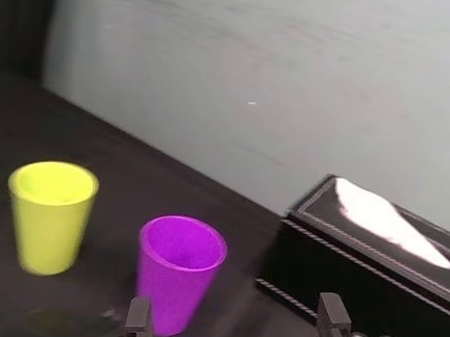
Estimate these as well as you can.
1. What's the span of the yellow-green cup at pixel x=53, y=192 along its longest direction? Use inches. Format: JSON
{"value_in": 3.7}
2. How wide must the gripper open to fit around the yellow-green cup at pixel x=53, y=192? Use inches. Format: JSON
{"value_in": 2.3}
